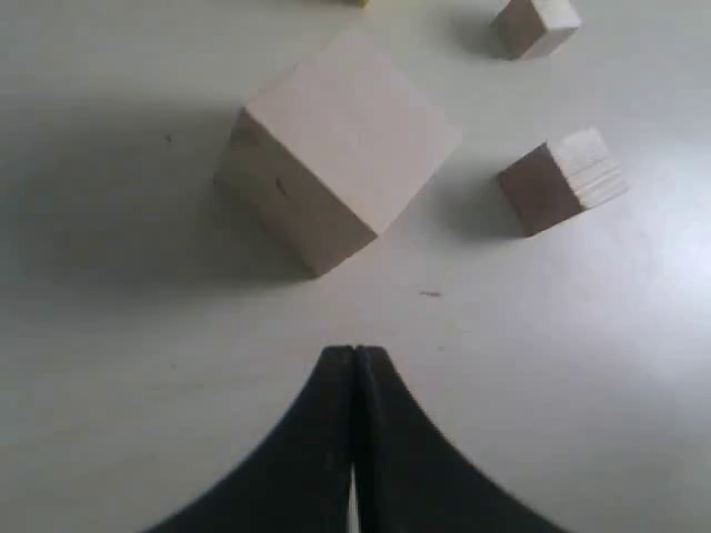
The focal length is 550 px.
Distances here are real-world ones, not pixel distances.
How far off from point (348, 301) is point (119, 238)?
0.12 m

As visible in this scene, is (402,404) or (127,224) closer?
(402,404)

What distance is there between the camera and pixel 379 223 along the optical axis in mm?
232

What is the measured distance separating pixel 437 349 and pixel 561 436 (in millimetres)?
93

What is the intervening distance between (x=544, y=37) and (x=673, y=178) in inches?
6.30

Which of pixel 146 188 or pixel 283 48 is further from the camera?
pixel 283 48

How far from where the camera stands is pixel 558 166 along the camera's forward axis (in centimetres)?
33.4

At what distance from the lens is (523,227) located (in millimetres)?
369

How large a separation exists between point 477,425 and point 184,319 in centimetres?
16.9

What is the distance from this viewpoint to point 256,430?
0.857 ft

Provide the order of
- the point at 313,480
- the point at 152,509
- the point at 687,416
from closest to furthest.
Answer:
the point at 313,480
the point at 152,509
the point at 687,416

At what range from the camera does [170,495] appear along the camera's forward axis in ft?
0.78

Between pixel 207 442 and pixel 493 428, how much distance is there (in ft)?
0.52

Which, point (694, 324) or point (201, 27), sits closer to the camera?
point (201, 27)

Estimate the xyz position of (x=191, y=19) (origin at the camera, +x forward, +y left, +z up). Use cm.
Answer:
(32.5, 9.5, 13.1)

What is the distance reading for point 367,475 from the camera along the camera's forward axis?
8.6cm

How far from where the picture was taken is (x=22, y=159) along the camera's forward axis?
0.26 m

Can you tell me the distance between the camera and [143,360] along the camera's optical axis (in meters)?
0.25

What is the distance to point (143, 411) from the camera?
0.805 ft

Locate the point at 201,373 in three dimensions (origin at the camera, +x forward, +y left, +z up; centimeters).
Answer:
(26.0, 7.2, -6.2)

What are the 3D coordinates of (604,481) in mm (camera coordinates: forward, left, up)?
(327, -149, -142)

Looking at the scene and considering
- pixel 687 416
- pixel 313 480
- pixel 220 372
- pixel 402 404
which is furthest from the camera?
pixel 687 416

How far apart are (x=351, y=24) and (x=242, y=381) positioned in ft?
0.81
